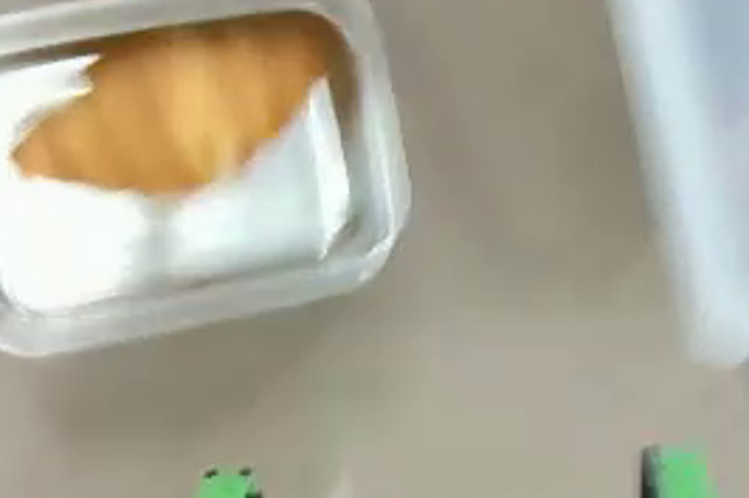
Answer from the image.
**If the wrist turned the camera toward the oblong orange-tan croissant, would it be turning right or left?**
left

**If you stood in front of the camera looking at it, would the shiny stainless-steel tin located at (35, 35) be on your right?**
yes

